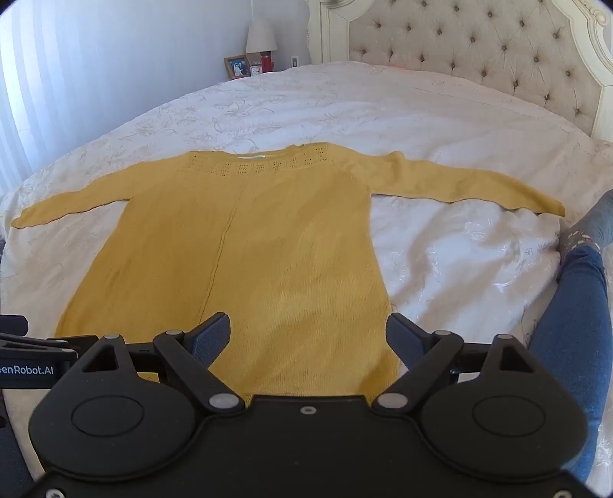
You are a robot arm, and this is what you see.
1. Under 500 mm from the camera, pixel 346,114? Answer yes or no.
no
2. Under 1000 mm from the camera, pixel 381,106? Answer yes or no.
yes
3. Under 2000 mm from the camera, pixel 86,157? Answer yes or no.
yes
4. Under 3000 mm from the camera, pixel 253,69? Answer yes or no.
yes
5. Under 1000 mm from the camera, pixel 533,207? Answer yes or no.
yes
